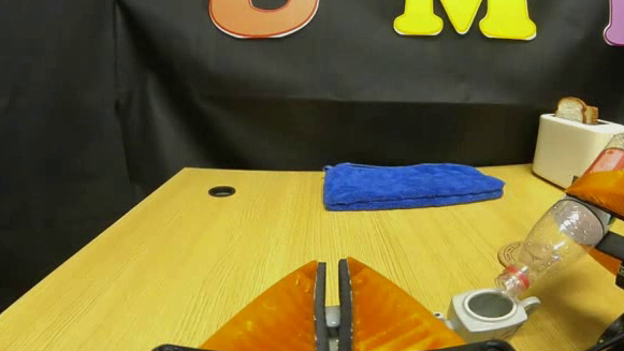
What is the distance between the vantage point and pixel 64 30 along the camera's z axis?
549mm

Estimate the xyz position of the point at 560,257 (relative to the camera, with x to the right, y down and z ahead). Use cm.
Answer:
(17.8, 7.7, 19.8)

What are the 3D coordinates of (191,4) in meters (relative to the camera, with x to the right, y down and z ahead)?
(-0.291, -0.437, 0.672)

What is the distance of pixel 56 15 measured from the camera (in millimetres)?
513

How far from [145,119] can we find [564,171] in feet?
3.120

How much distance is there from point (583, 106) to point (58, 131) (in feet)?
3.601

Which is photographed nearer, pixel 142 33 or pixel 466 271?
pixel 466 271

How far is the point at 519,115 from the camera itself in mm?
648

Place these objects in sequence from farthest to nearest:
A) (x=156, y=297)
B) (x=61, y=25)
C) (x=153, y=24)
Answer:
(x=153, y=24) > (x=61, y=25) > (x=156, y=297)

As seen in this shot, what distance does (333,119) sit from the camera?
71.9 cm

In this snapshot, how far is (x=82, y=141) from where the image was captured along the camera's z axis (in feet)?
2.172

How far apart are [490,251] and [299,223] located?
0.277 meters

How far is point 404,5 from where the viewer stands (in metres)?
0.623

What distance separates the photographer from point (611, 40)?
515 millimetres

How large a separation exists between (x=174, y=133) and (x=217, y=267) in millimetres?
510

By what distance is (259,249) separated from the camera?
43.6cm

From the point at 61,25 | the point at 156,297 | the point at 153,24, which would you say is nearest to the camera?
the point at 156,297

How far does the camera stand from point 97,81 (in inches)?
26.28

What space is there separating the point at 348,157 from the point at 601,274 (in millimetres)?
566

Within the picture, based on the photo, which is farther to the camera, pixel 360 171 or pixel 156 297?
pixel 360 171

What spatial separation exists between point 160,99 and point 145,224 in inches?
16.62

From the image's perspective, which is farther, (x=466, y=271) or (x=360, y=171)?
(x=360, y=171)

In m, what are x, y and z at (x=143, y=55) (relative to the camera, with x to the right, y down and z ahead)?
(-0.423, -0.316, 0.723)
